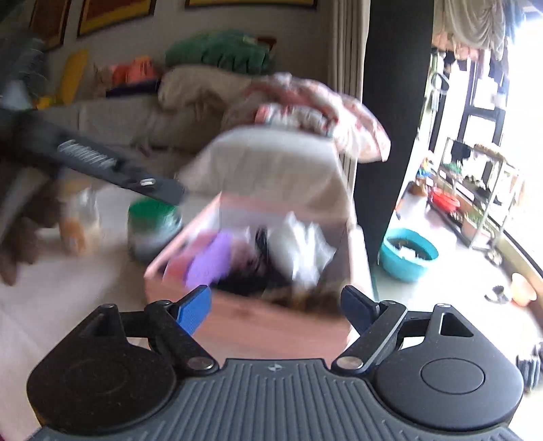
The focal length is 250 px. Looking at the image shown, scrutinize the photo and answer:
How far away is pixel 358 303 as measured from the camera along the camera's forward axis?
0.108m

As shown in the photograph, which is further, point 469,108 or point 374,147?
point 469,108

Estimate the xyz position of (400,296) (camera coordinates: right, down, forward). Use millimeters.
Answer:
(619, 325, 1120)

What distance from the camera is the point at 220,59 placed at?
33.83 inches

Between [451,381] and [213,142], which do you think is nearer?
[451,381]

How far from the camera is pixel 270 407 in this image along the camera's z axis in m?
0.043

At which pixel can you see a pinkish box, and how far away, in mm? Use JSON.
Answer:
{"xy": [272, 326], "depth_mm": 212}

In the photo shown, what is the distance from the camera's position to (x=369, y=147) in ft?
2.053

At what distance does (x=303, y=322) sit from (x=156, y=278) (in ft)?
0.461

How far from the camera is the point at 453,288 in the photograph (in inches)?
48.09

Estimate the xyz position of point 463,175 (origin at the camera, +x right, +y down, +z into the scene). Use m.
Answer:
(1.861, -0.554, 1.968)

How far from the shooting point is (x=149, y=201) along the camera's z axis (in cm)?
29.0

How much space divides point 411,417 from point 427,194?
3.039m

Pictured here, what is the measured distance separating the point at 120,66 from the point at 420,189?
118.51 inches

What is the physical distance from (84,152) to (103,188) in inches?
18.89

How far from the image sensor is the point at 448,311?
0.076 meters

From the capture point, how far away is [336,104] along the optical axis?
55.3 centimetres

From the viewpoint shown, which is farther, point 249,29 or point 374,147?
point 249,29
